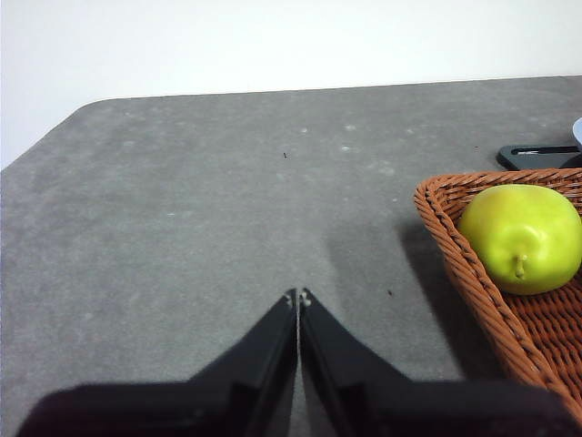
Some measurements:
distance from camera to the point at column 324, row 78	722mm
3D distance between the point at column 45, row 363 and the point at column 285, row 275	168mm
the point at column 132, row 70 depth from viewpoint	691mm
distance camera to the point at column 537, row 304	269mm
